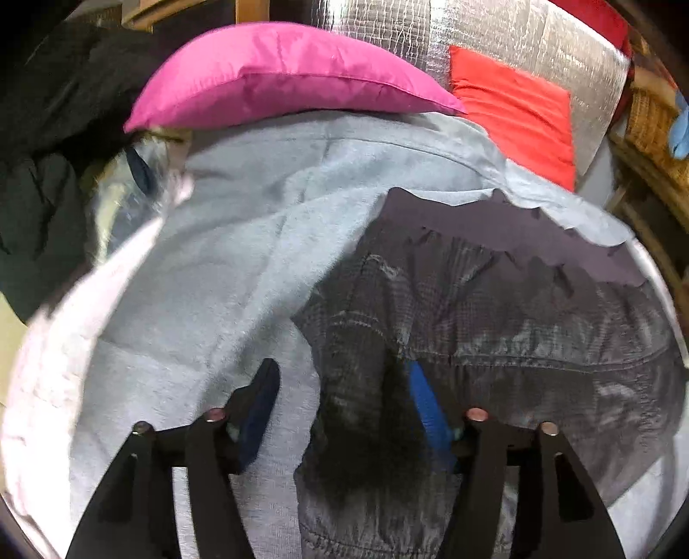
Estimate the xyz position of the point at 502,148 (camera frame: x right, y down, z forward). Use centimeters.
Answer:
(36.2, -33.6, 45.5)

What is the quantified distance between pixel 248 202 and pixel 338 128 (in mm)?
151

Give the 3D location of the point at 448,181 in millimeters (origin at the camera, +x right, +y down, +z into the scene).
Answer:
(142, -154, 315)

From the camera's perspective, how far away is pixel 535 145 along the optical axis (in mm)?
447

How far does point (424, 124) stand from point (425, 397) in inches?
15.28

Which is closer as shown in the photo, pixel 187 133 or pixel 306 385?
pixel 306 385

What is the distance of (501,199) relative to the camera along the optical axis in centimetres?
27.3

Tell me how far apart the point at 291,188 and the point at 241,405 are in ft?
0.933

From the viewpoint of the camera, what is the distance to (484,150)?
360 millimetres

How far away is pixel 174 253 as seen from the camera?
0.246 m

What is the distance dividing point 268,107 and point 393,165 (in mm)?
171

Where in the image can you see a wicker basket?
(654, 128)

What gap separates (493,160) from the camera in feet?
1.215

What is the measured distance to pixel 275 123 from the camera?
28.5cm

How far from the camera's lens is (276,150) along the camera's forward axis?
0.969ft

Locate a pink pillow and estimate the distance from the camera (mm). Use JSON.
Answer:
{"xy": [275, 72], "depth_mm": 180}

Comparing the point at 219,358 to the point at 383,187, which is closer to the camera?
the point at 219,358

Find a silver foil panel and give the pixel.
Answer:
[430,30]

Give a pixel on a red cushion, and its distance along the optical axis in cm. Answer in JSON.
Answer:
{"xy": [516, 112], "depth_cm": 43.7}

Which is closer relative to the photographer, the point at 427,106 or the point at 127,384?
the point at 127,384

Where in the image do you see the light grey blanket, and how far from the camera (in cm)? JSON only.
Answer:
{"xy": [224, 267], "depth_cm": 23.4}

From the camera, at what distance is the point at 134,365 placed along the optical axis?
17.0 cm
